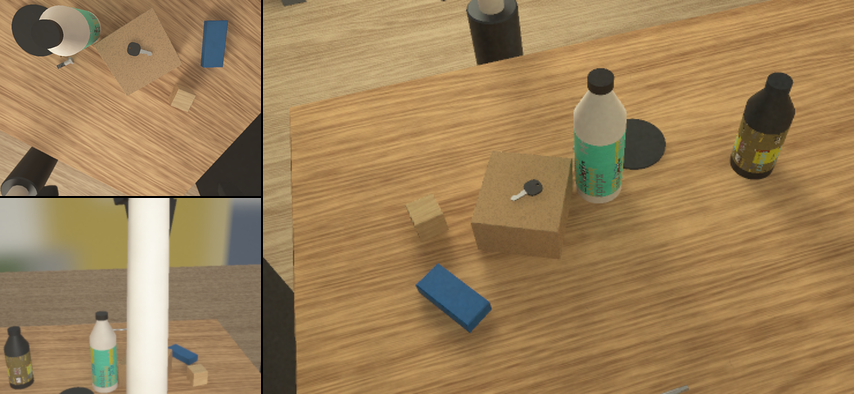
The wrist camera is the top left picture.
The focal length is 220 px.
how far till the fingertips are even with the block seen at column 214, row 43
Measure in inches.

13 inches

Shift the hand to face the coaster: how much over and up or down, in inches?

8 inches left and 2 inches up

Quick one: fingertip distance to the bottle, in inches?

8 inches

